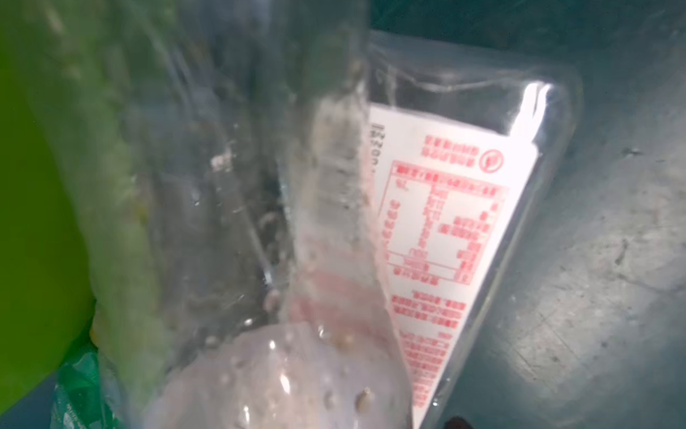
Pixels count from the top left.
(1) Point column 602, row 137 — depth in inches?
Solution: 5.0
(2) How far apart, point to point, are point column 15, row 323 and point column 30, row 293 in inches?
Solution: 0.5
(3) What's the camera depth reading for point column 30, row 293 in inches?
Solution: 4.9
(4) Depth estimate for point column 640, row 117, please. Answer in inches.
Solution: 4.8
